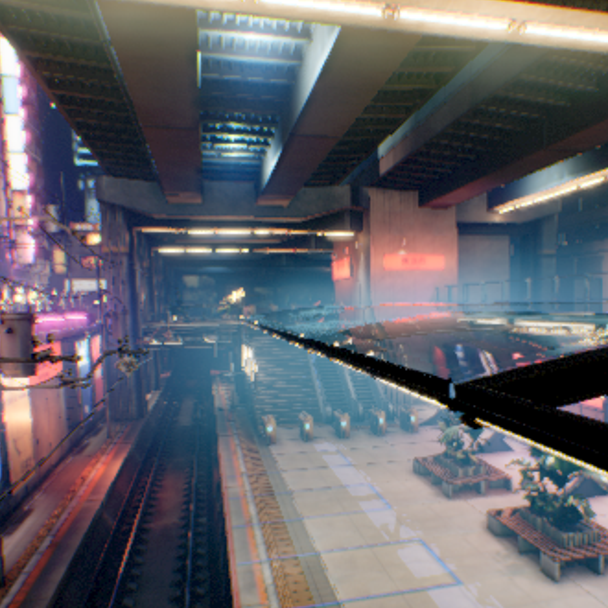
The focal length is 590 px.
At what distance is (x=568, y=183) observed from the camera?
33.0 meters

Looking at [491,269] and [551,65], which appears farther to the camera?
[491,269]

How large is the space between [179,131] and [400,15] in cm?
1452

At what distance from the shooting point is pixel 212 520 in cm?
2388

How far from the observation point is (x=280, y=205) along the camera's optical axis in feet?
133

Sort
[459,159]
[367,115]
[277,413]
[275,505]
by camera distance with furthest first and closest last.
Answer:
[277,413]
[459,159]
[367,115]
[275,505]

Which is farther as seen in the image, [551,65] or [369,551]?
[551,65]

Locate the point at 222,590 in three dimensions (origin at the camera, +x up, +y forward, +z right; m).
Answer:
(-8.53, 16.92, -2.39)

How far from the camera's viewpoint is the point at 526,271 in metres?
45.5

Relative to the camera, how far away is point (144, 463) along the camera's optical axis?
33778 millimetres

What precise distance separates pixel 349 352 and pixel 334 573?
10.0m

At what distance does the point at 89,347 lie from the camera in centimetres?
3501

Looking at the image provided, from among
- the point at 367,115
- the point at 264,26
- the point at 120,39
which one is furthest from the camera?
the point at 367,115

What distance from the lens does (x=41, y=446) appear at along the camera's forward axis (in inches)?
1008

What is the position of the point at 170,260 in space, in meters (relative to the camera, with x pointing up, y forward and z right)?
(4.75, 76.40, -15.97)

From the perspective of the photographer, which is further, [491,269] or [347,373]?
[491,269]

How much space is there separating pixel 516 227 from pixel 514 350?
20.5 m

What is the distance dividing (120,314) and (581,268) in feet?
145

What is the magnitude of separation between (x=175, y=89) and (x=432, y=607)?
54.3 ft

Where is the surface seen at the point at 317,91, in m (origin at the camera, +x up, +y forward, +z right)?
(6.47, 19.42, 0.57)

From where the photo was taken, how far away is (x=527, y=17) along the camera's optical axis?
1113 centimetres

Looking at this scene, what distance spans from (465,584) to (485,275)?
34.6 metres

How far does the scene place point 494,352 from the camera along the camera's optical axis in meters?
27.1
